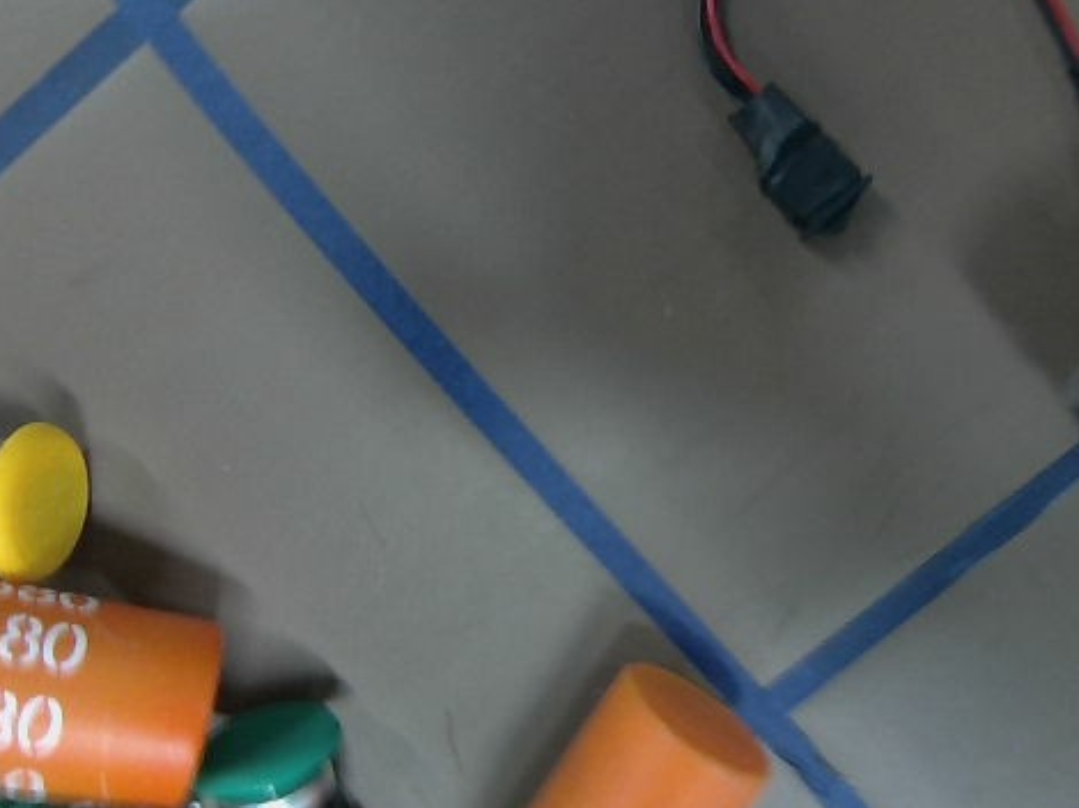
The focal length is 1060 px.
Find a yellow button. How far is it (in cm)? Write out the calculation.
Location: (33, 499)
Edge pixels: (7, 579), (56, 431)
Size in pixels = sqrt((56 - 7)^2 + (579 - 431)^2) = 156 px
True size ≈ 3.7 cm
Distance = focal length * true size / size in pixels = 1060 * 3.7 / 156 = 25.1 cm
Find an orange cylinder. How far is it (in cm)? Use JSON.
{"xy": [646, 802], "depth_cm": 25.8}
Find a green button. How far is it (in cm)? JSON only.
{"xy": [278, 747], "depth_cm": 26.7}
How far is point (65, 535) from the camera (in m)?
0.268
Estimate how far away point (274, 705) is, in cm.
28.9
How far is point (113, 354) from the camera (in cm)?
27.4
